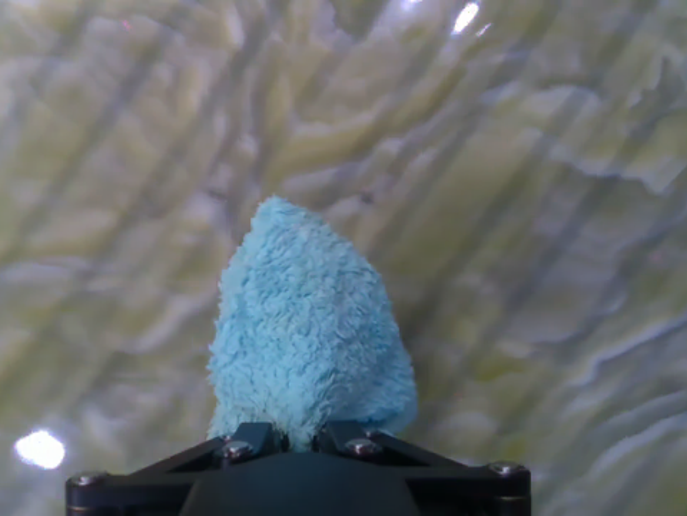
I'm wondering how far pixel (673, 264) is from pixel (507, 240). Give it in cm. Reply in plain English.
I'd say 9.1 cm.
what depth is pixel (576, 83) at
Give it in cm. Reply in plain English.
34.3 cm from the camera.
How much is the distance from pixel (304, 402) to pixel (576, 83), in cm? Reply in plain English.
25.2 cm or so.
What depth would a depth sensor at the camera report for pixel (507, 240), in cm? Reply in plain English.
It's 34.8 cm away.
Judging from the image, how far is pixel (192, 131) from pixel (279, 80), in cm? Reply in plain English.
Just about 5.2 cm.
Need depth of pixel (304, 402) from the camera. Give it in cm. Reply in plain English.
17.0 cm, roughly.
